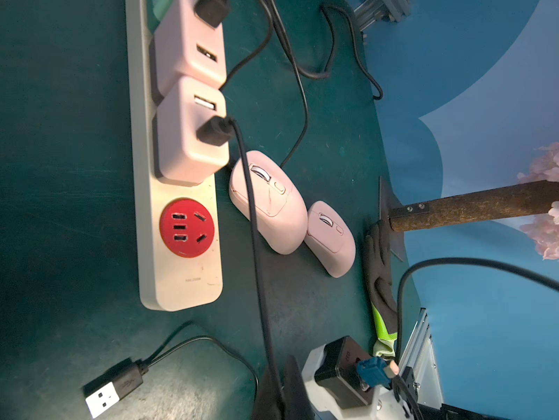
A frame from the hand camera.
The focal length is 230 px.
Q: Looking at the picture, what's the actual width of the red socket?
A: 3.2 centimetres.
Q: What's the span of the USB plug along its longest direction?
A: 1.8 centimetres.
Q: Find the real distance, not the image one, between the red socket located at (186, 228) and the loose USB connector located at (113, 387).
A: 9.3 centimetres.
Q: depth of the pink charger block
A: 11.3 centimetres.
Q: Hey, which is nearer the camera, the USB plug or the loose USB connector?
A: The USB plug.
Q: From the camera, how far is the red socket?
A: 14.8 centimetres.
